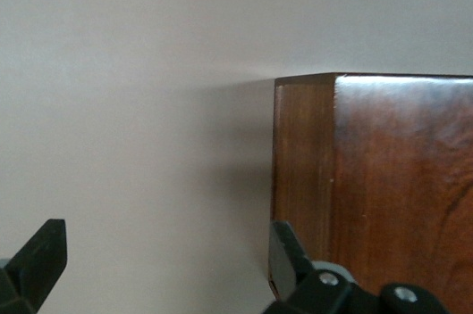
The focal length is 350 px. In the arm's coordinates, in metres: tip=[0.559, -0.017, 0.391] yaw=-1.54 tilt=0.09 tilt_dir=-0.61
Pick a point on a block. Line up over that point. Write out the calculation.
Block: pixel (372, 149)
Where the gripper would land: (171, 142)
Offset right in the picture ≈ 0.212 m
Offset up in the picture ≈ 0.011 m (as if seen from straight overhead; perspective puts the point's pixel below the landing spot)
Picture right, in the arm's axes = (cos(yaw), sin(yaw)) = (cos(-1.54), sin(-1.54)) = (0.031, -1.000)
Picture up, in the arm's axes = (-sin(yaw), cos(yaw)) = (1.000, 0.031)
Move = offset right × picture right + offset up × picture up = 0.212 × (0.031, -1.000) + 0.011 × (1.000, 0.031) = (0.018, -0.212) m
Target = tip + move = (0.559, -0.017) + (0.018, -0.212) = (0.577, -0.229) m
Distance to move = √(0.018² + (-0.212)²) = 0.213 m
Lined up already (within 0.02 m)? 0.213 ≥ 0.02, so no
